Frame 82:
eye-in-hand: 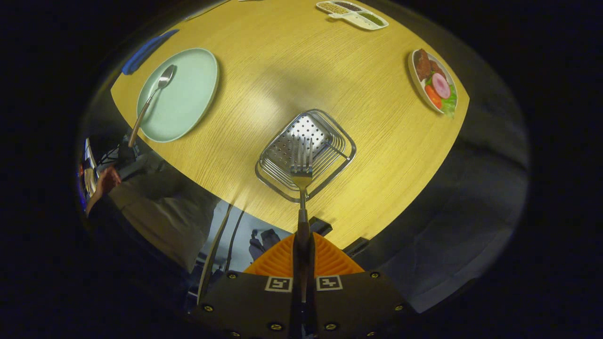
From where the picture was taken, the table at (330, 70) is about 188 mm away.
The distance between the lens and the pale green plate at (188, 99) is 165 mm.
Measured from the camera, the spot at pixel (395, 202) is 311 mm away.
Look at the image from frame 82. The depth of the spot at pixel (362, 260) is 378 mm.
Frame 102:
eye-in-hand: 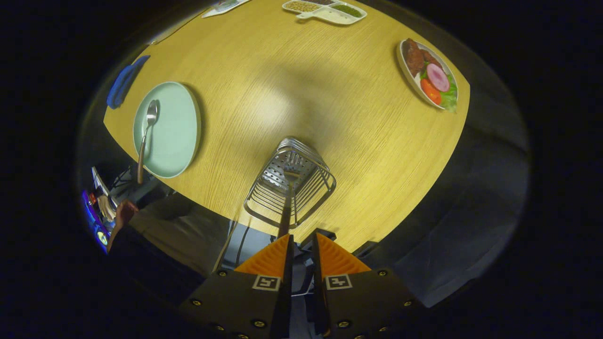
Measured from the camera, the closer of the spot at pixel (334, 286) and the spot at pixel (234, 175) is the spot at pixel (334, 286).
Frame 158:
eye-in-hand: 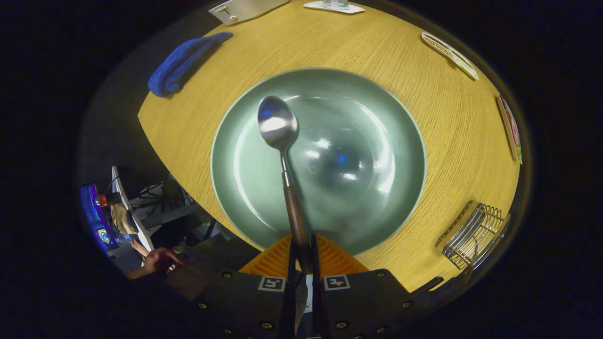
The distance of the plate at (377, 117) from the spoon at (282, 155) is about 101 mm.
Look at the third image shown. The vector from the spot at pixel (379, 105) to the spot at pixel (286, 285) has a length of 178 mm.
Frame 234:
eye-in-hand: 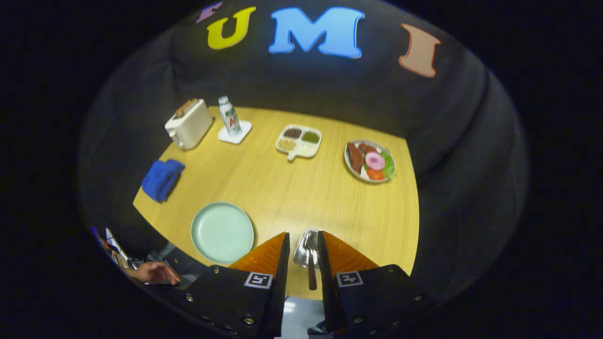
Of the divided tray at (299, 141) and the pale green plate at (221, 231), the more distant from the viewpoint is the divided tray.
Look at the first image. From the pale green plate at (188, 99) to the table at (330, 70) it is 235 mm.
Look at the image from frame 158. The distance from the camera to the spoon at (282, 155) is 144 mm.
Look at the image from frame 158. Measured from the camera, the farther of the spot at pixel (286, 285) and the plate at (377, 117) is the plate at (377, 117).
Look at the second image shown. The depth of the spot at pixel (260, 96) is 193 mm.
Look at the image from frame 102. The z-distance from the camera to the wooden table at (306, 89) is 195 mm.
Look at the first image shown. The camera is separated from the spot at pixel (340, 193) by 286 mm.
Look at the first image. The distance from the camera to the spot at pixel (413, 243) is 333 mm.
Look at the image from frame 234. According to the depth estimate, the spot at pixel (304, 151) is 537 mm from the camera.
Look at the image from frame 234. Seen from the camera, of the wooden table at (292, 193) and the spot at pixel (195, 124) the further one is the spot at pixel (195, 124).
